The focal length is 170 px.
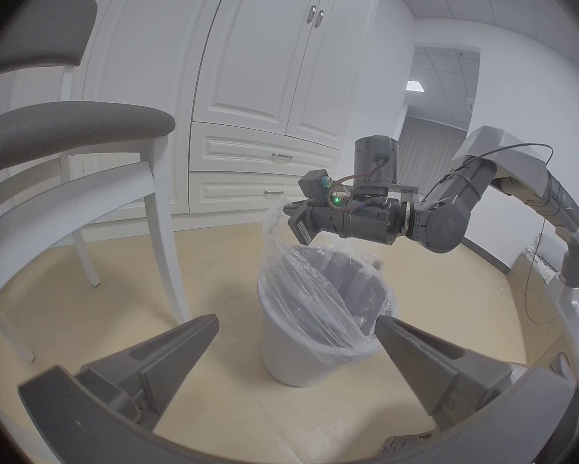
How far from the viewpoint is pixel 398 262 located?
33.21 inches

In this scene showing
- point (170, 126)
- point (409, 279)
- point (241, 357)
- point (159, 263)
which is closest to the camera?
point (170, 126)

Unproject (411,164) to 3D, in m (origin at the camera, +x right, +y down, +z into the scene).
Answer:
(4.387, -2.455, 5.244)

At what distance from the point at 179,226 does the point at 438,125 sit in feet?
25.13

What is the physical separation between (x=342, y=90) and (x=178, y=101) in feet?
2.54

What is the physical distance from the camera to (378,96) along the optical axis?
154.7 centimetres

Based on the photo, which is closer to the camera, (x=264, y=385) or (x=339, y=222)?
(x=339, y=222)

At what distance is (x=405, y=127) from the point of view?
505.4 cm

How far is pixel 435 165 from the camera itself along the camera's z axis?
4697 mm

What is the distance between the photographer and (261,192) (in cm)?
82.2

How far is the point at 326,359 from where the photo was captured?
169 mm

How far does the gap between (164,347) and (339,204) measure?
0.757 feet

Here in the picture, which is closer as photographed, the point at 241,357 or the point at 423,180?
the point at 241,357

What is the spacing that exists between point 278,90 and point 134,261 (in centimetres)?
85.0

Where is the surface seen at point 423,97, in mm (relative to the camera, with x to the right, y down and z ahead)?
(3801, -3853, 3353)

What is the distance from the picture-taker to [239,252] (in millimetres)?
666

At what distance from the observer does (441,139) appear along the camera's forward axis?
4.33m

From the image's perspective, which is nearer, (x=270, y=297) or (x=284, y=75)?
(x=270, y=297)

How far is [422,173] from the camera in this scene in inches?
198.89

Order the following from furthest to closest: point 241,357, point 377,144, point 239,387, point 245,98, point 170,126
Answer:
point 245,98 > point 241,357 > point 239,387 > point 377,144 > point 170,126

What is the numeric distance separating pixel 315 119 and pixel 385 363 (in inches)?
39.38

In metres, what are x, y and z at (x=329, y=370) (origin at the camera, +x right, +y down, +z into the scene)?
(0.058, 0.207, 0.215)

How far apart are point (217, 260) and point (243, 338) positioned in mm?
309
